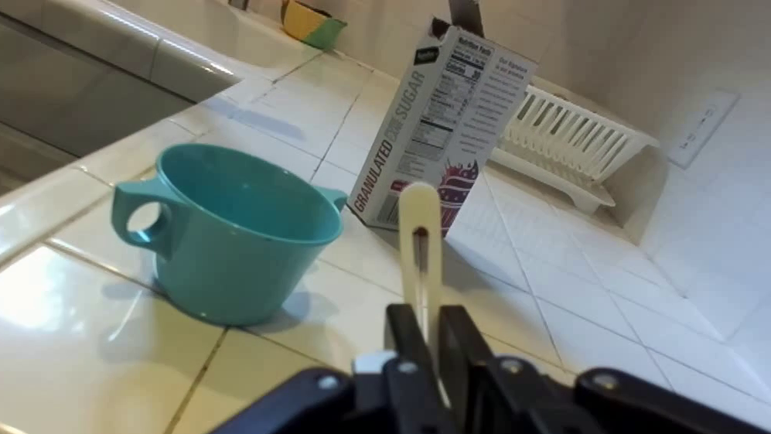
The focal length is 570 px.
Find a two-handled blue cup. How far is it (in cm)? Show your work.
Pixel: (237, 254)
Opposite edges: (115, 191), (306, 269)
Size in the image = sqrt((306 - 115)**2 + (269 - 191)**2) = 206 px
True size ~ 9.2 cm
Depth = focal length * true size / size in the image = 570 * 9.2 / 206 = 25.5 cm
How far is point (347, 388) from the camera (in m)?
0.12
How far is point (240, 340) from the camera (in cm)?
28.1
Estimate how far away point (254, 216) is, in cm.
33.0
